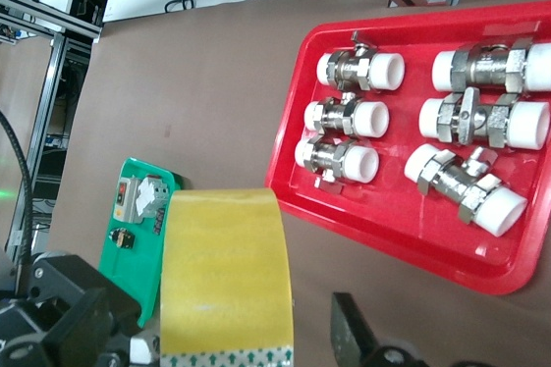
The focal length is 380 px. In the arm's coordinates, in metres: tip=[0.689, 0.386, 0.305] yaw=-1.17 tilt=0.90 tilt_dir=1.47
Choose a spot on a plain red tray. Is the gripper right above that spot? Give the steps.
Plain red tray: at (382, 214)
Where the gripper would land: (461, 278)
Gap right in the picture ≈ -0.081 m
Gap up in the picture ≈ 0.070 m
Picture right, in the arm's axes = (cos(yaw), sin(yaw)) = (cos(-1.17), sin(-1.17)) = (0.390, -0.921)
Picture up, in the arm's axes = (-sin(yaw), cos(yaw)) = (0.921, 0.390)
Move = gap right · picture right + gap up · picture up = -0.081 · (0.390, -0.921) + 0.070 · (0.921, 0.390) = (0.033, 0.102) m
Goal = tip + move = (0.689, 0.386) + (0.033, 0.102) = (0.722, 0.488) m
Length of the move = √(0.033² + 0.102²) = 0.107 m
Lined up (within 0.02 m)? 0.107 ≥ 0.02, so no
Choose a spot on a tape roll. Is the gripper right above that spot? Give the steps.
Tape roll: at (225, 276)
Where the gripper would land: (461, 278)
Gap right in the picture ≈ 0.022 m, after correcting for the viewing angle (in raw pixels, the point is left of the landing spot)
Gap up in the picture ≈ 0.011 m
Picture right, in the arm's axes = (cos(yaw), sin(yaw)) = (cos(-1.17), sin(-1.17)) = (0.390, -0.921)
Picture up, in the arm's axes = (-sin(yaw), cos(yaw)) = (0.921, 0.390)
Move = gap right · picture right + gap up · picture up = 0.022 · (0.390, -0.921) + 0.011 · (0.921, 0.390) = (0.019, -0.016) m
Goal = tip + move = (0.689, 0.386) + (0.019, -0.016) = (0.708, 0.370) m
Length of the move = √(0.019² + (-0.016)²) = 0.025 m
Lined up (within 0.02 m)? 0.025 ≥ 0.02, so no
